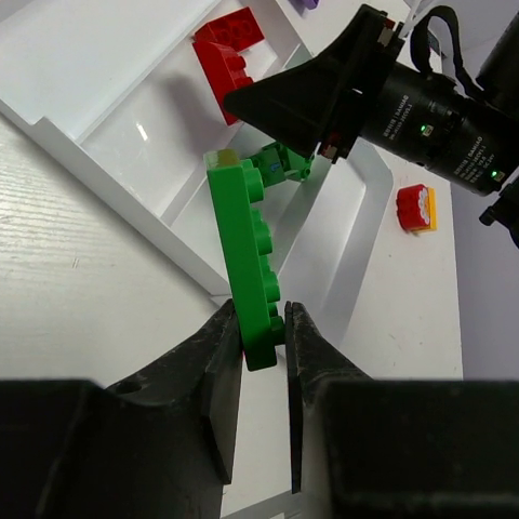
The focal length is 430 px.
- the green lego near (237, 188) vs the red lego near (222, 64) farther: The red lego.
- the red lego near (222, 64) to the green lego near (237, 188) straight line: 24.9 centimetres.
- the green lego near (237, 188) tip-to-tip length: 6.8 centimetres.
